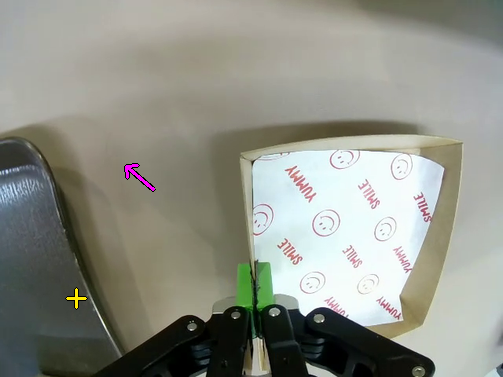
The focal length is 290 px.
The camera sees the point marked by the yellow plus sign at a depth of one hundred sixty-five millimetres.
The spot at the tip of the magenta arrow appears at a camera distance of one hundred forty-five millimetres.
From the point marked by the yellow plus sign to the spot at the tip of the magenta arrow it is one hundred seven millimetres.
